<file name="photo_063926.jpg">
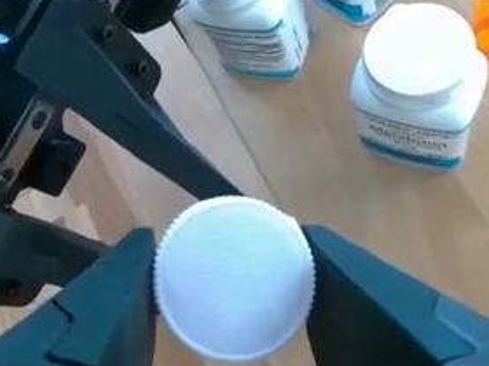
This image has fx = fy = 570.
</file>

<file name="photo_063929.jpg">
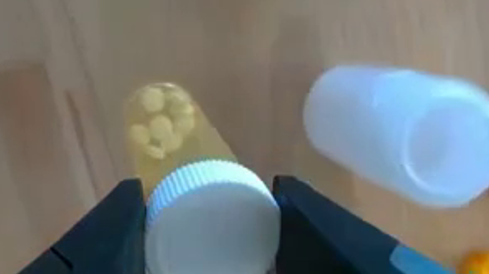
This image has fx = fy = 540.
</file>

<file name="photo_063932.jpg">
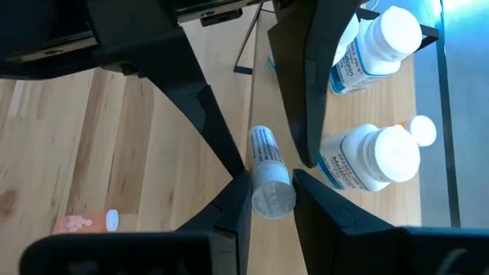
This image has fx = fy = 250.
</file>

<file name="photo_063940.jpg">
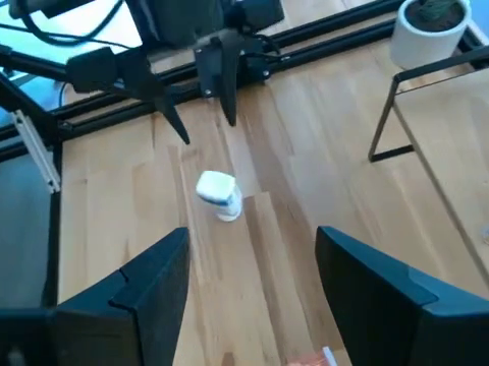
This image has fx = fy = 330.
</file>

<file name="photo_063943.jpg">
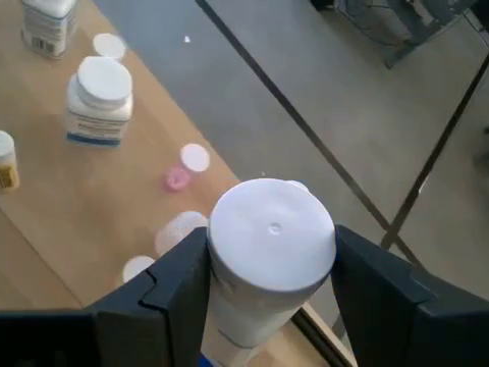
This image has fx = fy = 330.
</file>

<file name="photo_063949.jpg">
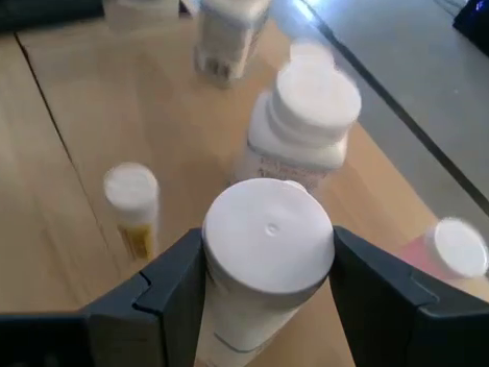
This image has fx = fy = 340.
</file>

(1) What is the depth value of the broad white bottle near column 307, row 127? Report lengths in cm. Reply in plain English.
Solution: That's 13.8 cm.
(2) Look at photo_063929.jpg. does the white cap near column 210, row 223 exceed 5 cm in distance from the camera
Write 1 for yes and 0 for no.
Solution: 1
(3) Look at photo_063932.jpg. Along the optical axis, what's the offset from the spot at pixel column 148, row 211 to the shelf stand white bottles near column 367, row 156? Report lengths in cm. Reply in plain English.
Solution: Close to -15.9 cm.
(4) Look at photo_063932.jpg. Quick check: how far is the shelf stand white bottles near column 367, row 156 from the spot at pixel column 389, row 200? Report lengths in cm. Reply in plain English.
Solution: Best guess: 11.5 cm.
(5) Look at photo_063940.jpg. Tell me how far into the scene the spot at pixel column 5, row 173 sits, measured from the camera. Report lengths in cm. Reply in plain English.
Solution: 159.0 cm or so.
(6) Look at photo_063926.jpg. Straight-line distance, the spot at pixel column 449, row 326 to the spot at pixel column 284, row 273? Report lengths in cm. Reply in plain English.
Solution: Just about 3.0 cm.
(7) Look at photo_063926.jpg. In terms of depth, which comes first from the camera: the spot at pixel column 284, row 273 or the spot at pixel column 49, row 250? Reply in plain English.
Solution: The spot at pixel column 284, row 273 is nearer the lens.
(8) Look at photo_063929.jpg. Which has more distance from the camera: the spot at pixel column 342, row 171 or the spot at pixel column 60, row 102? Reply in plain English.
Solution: Looks like the spot at pixel column 60, row 102.
